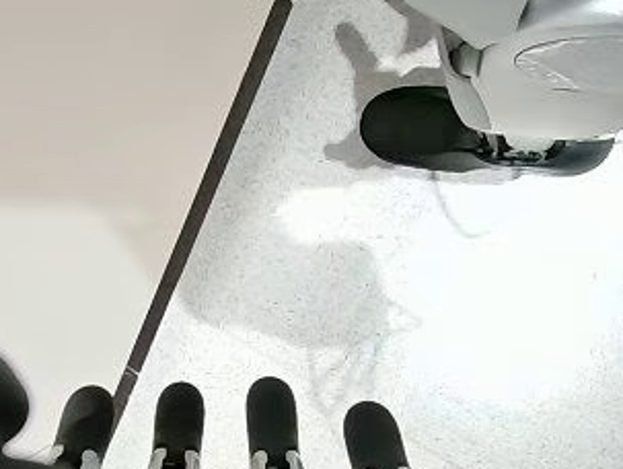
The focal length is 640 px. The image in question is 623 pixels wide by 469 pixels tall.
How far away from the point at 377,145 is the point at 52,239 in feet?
0.933

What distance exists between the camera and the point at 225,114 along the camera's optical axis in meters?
0.529

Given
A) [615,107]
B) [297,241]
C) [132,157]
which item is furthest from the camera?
[297,241]

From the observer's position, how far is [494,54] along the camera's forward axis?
0.273 meters

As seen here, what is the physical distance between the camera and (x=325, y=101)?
58.5 centimetres

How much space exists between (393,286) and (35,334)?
309 millimetres

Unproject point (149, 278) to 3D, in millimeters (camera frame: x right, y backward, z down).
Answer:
(-143, -550, 39)

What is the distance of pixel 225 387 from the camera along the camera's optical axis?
62.9cm

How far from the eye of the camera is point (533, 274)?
55.6cm

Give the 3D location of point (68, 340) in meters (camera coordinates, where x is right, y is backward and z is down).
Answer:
(-0.185, -0.466, 0.081)

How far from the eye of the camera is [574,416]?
0.553 m

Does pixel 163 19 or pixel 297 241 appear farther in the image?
pixel 297 241

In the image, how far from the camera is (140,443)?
636 mm

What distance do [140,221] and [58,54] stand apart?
18.0cm

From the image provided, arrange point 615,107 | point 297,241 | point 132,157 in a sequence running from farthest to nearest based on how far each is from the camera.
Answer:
1. point 297,241
2. point 132,157
3. point 615,107

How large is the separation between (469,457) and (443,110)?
290 mm

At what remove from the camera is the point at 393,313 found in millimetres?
586

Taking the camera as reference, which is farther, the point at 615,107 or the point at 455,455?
the point at 455,455

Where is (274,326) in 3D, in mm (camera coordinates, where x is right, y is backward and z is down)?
(-35, -613, 89)

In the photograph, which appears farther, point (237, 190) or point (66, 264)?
point (237, 190)

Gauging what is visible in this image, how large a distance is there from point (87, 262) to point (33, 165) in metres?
0.113

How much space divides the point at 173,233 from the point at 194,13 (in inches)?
7.66

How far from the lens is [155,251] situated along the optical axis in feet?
1.757
